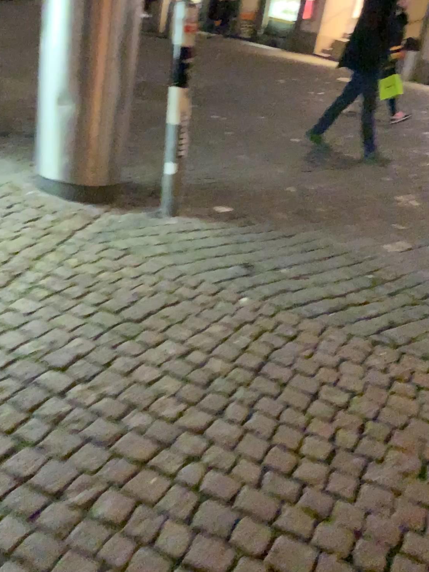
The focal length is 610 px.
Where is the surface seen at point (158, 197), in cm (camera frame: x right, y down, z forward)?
(-34, -55, 378)

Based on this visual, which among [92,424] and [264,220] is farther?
[264,220]

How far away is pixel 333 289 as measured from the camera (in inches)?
121

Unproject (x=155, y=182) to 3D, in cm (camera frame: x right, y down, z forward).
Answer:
(-40, -70, 415)

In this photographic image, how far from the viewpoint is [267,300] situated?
2.84 m

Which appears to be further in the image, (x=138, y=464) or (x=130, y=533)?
(x=138, y=464)

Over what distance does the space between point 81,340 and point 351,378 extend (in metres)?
1.04

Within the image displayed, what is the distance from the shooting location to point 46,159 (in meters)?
3.41

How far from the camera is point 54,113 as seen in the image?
3.31 meters

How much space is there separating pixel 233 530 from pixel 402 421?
841mm

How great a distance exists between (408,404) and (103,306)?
1.26 meters

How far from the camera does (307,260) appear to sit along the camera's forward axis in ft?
11.1

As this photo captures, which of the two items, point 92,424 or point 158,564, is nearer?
point 158,564

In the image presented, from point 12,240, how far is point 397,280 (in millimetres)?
2010

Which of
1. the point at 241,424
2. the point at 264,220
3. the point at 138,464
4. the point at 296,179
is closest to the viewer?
the point at 138,464

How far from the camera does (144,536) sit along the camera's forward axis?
153cm

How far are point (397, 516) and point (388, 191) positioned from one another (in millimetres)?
3670

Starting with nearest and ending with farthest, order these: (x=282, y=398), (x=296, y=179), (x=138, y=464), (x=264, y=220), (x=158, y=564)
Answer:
(x=158, y=564)
(x=138, y=464)
(x=282, y=398)
(x=264, y=220)
(x=296, y=179)

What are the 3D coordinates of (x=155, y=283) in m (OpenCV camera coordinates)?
(-0.27, -0.01, 2.80)

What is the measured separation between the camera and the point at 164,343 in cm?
235

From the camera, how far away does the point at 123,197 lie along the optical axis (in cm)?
380

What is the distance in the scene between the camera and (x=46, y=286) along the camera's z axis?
8.56ft

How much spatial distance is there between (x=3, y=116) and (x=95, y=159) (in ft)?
4.78
